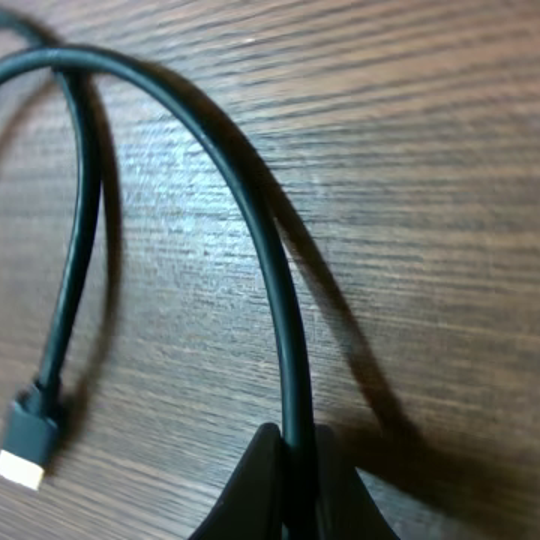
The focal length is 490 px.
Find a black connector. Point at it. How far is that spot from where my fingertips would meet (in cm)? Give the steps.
Where the fingertips would meet: pixel (297, 447), depth ≈ 9.5 cm
Black connector: pixel (30, 432), depth ≈ 13.4 cm
Ahead = object depth − fingertip depth = 13.4 − 9.5 = 3.9 cm
Right of the fingertips ≈ -7.4 cm
Down from the fingertips ≈ 1.1 cm
Distance = √(ahead² + right² + down²) = √(3.9² + (-7.4)² + 1.1²) = 8.4 cm
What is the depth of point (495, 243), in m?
0.085
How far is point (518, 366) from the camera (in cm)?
8.5
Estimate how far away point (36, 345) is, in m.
0.145
